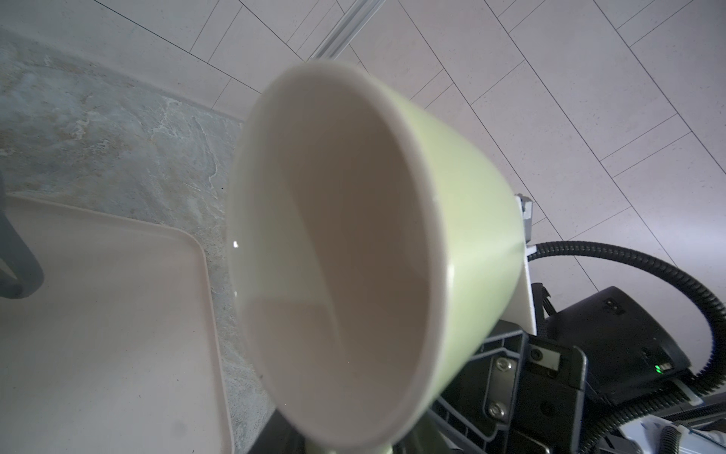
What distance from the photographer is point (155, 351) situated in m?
0.251

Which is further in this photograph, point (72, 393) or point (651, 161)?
point (651, 161)

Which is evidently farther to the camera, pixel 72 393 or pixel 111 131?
pixel 111 131

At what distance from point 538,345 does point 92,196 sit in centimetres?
43.1

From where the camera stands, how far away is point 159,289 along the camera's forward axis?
0.931 ft

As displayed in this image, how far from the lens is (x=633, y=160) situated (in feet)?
1.553

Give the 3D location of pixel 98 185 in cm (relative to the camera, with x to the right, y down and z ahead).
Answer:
(-29.2, -6.2, 29.4)

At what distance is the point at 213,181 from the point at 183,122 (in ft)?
0.408

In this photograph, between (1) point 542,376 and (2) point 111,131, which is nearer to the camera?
(1) point 542,376

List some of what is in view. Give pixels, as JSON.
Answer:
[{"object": "handle", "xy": [345, 448]}]

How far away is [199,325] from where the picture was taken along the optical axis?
297 mm

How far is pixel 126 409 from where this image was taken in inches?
8.43

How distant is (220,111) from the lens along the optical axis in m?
0.607

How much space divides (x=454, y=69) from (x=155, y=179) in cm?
60.3

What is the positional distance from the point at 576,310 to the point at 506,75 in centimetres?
51.9

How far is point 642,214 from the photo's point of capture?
0.479 meters

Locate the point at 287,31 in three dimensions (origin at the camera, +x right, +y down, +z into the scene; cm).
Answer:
(-13.5, -41.8, 53.9)

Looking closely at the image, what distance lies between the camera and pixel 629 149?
473 mm
